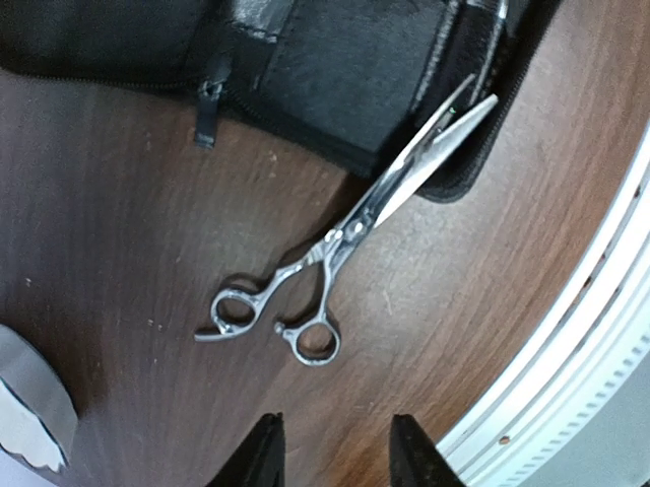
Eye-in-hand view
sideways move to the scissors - 3.3 centimeters right
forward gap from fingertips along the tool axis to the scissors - 5.5 centimeters
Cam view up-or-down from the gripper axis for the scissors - Up
